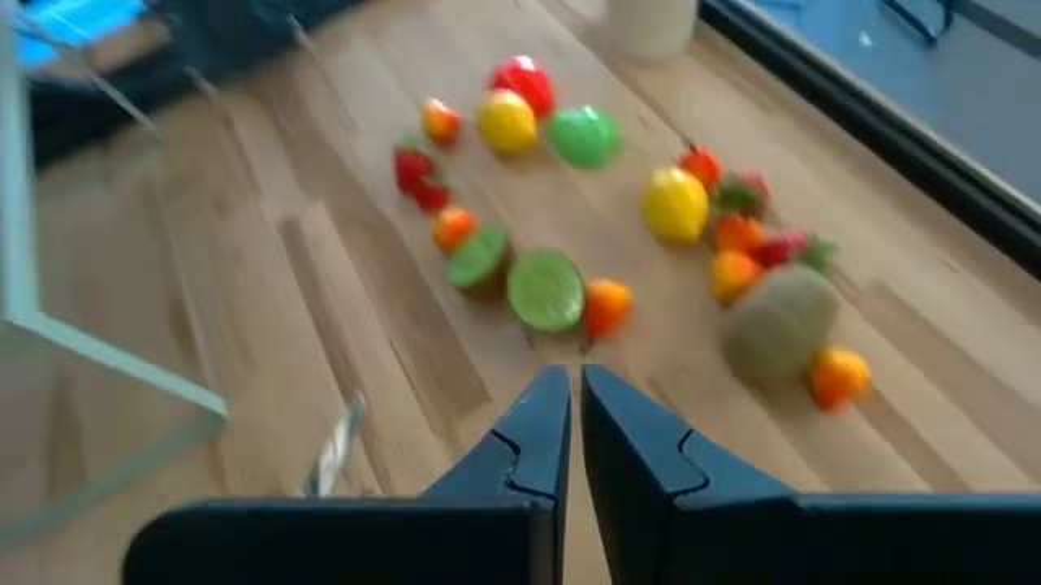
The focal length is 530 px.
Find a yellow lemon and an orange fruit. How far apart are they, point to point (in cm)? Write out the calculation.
Yellow lemon: at (508, 129), depth ≈ 40.1 cm
Orange fruit: at (457, 221), depth ≈ 37.6 cm
Offset in the image plane ≈ 8.2 cm
Depth offset = 40.1 - 37.6 = 2.5 cm
Distance = √(offset in the image plane² + depth offset²) = √(8.2² + 2.5²) = 8.6 cm
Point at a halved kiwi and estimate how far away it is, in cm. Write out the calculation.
Pixel: (544, 283)
Edge pixels: (546, 251), (546, 332)
Apparent size = 332 - 251 = 81 px
Actual size ≈ 5.1 cm
Distance = focal length × actual size / apparent size = 530 × 5.1 / 81 = 33.4 cm
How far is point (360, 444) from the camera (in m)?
0.338
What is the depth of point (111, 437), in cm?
37.1
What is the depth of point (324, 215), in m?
0.431
